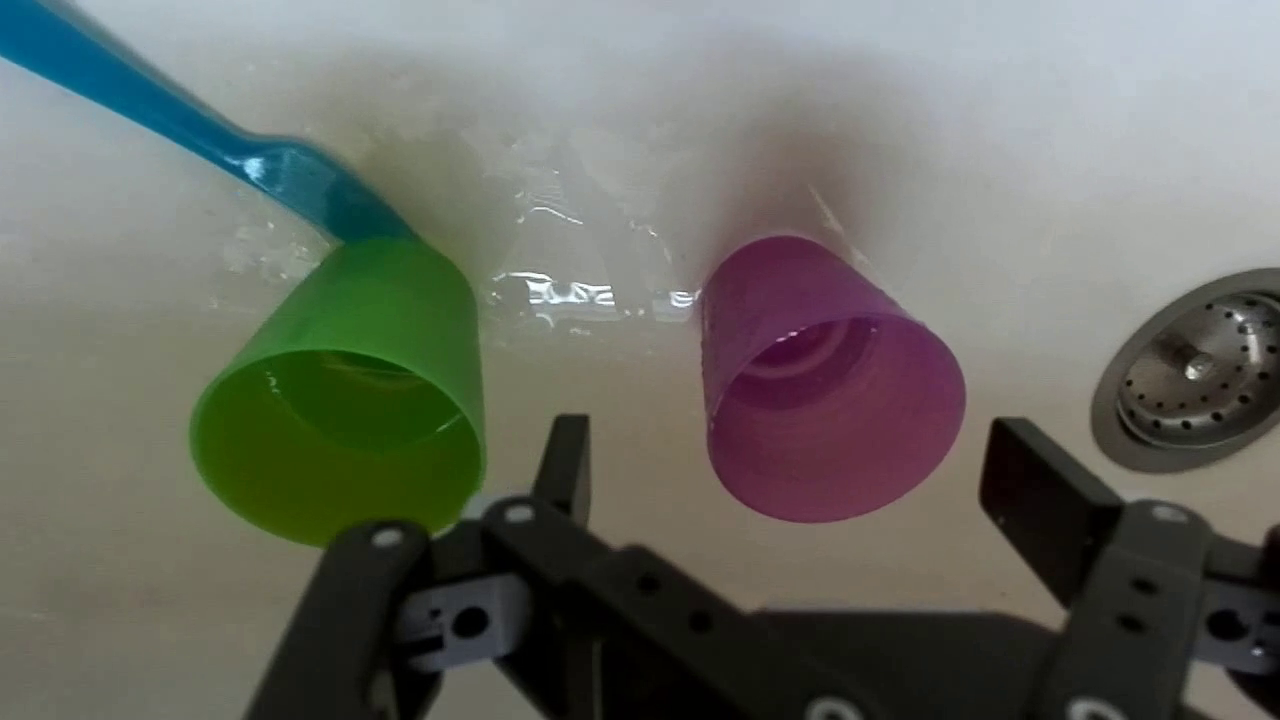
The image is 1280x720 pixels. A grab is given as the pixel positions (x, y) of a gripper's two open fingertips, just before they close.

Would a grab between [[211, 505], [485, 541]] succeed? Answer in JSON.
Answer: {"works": false, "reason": "slips"}

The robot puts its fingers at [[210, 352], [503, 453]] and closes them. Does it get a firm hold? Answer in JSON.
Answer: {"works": true}

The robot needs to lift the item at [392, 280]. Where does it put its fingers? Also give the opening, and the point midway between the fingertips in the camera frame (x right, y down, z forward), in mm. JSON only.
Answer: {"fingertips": [[216, 332], [509, 442]], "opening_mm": 90, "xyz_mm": [-83, 9, 223]}

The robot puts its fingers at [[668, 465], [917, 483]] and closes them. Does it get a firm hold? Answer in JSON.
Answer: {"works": false, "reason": "slips"}

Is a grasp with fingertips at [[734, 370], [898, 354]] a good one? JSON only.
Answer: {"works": false, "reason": "too_narrow"}

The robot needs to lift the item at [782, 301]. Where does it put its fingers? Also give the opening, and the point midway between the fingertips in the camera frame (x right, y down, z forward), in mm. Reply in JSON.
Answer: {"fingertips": [[687, 443], [953, 317]], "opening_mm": 90, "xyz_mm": [53, 7, 229]}

